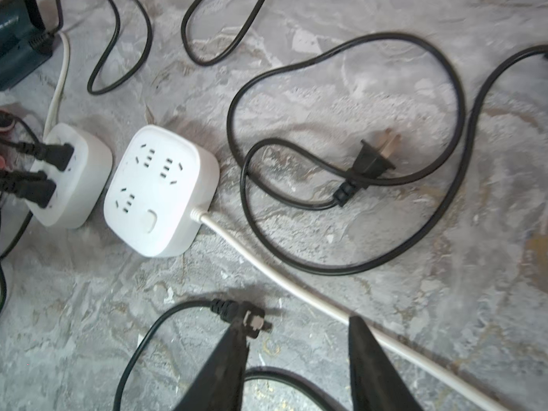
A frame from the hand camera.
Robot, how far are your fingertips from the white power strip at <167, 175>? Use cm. The fingertips are 18.3 cm from the white power strip at <167, 175>.
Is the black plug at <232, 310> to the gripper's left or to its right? I'm going with left.
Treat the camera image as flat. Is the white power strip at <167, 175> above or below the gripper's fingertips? The white power strip at <167, 175> appears above the gripper's fingertips in the camera image.
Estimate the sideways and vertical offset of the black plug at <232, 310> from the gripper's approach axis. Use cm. The alignment correction needed for the black plug at <232, 310> in the gripper's frame is 4.9 cm to the left and 7.3 cm down.
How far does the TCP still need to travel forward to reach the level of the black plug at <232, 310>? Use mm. Approx. 68 mm.
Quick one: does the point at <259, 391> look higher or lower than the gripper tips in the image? The point at <259, 391> is lower in the image.
